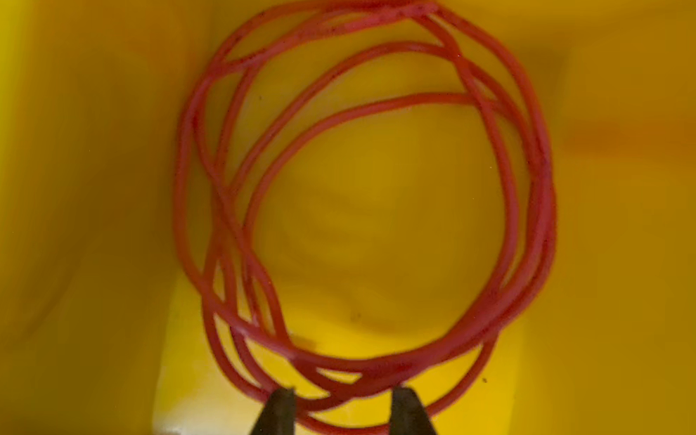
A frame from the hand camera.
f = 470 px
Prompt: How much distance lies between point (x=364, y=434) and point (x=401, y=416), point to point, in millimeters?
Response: A straight line from point (x=364, y=434) to point (x=401, y=416) would be 45 millimeters long.

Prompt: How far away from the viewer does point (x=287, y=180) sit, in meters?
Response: Along the camera's viewing axis, point (x=287, y=180) is 0.128 meters out.

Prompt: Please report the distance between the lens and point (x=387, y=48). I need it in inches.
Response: The distance between the lens and point (x=387, y=48) is 4.8 inches.

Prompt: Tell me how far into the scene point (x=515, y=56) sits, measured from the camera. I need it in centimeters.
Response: The z-distance from the camera to point (x=515, y=56) is 12.2 centimeters.

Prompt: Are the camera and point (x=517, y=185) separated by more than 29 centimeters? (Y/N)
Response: N.

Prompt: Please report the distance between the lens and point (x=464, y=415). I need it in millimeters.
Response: Along the camera's viewing axis, point (x=464, y=415) is 142 millimeters out.

